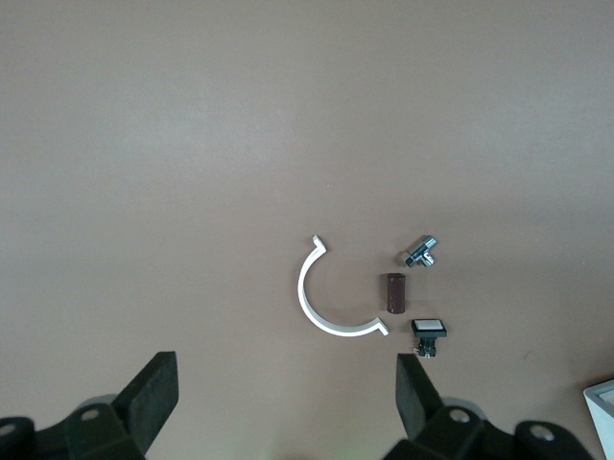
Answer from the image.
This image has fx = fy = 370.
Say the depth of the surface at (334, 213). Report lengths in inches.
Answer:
It's 23.6 in away.
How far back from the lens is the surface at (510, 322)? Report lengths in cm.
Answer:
Looks like 61.8 cm.
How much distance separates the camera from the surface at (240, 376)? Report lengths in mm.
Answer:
Around 661 mm.
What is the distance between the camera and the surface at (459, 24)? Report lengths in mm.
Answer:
The depth is 541 mm.
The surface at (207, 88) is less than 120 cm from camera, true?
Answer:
yep
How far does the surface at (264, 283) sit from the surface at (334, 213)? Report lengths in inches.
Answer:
6.6 in or so.
